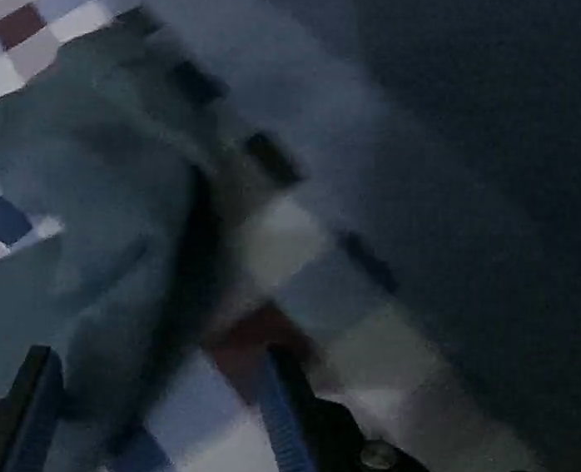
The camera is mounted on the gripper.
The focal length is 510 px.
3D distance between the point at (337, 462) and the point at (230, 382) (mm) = 58
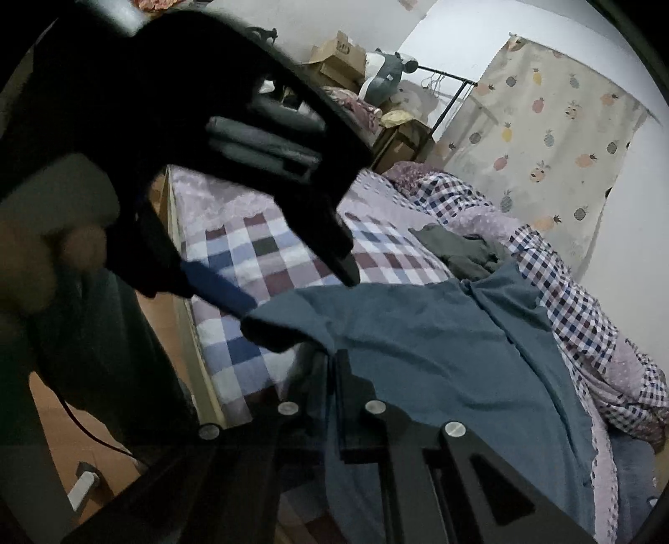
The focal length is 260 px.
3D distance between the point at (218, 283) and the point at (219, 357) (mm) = 67
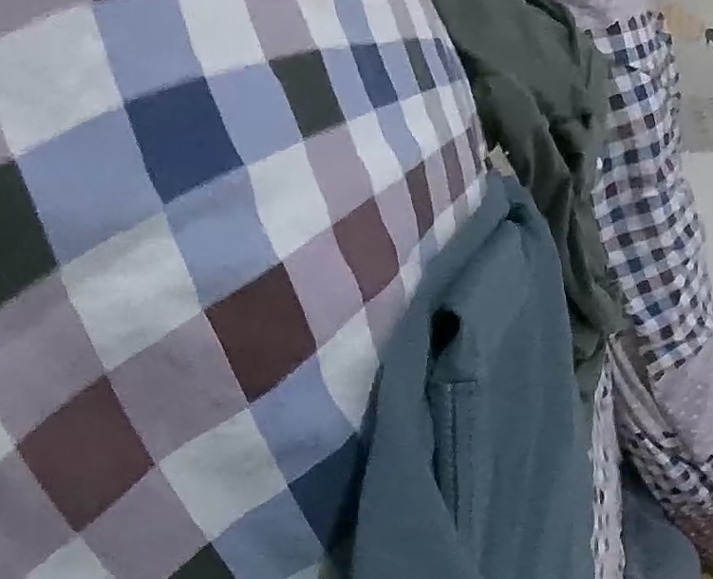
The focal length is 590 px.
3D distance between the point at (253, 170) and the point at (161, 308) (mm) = 39
